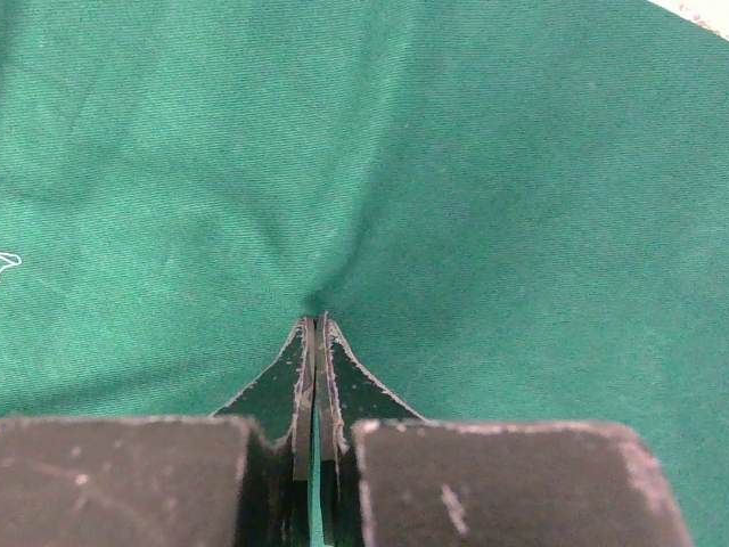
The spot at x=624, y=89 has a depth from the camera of 15.9 centimeters.
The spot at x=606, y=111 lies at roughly 15.9 centimeters from the camera.
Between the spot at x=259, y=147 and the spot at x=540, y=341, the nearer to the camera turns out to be the spot at x=259, y=147.
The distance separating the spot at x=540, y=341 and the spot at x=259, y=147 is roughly 11.0 centimeters.
